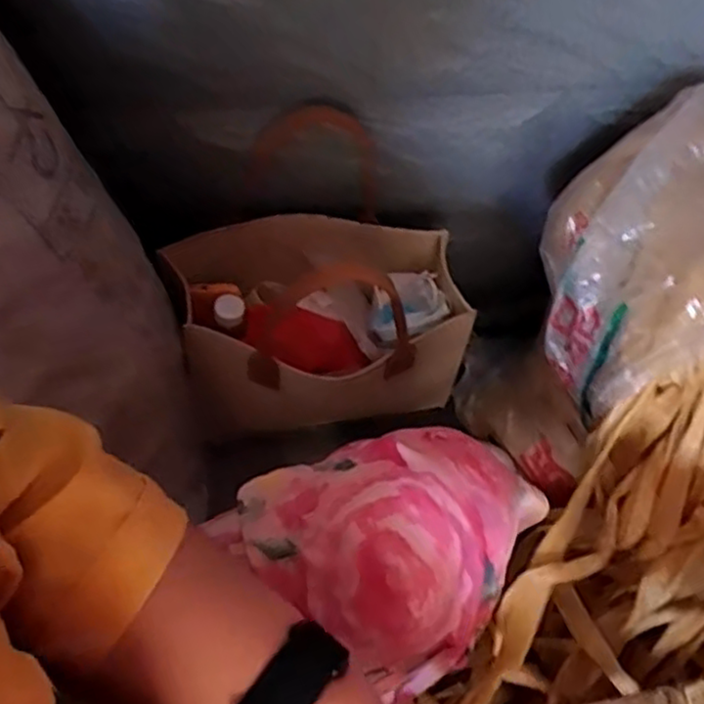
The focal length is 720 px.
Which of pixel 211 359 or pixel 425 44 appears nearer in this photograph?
pixel 425 44

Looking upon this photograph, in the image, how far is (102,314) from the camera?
60.4cm

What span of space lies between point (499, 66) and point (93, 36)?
366 mm

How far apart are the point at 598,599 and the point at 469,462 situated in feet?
1.35

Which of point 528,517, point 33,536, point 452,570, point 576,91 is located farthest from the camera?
point 576,91

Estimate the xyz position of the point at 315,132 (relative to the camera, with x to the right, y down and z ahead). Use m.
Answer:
(-0.037, -0.221, 0.728)

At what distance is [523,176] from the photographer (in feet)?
2.68

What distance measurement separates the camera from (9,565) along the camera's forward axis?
26.8cm

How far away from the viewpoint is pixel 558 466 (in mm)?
815

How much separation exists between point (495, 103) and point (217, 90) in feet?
0.90

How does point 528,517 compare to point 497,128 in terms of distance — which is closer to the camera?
point 528,517

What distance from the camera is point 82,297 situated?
1.895 feet

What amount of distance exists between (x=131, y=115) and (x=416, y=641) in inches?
21.61

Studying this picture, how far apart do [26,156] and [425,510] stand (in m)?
0.38

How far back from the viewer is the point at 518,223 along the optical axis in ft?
2.86

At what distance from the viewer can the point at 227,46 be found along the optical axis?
0.64m

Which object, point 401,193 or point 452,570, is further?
point 401,193

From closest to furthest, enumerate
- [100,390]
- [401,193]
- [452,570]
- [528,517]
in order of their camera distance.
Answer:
[452,570], [528,517], [100,390], [401,193]

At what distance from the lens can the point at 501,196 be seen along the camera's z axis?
83.8cm

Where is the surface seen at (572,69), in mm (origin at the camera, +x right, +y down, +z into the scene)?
(213, -272, 697)

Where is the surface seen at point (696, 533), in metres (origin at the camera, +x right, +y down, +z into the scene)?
(0.284, 0.149, 0.595)

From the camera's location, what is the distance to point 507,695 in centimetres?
78.6

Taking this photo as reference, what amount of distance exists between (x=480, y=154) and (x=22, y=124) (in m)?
0.46
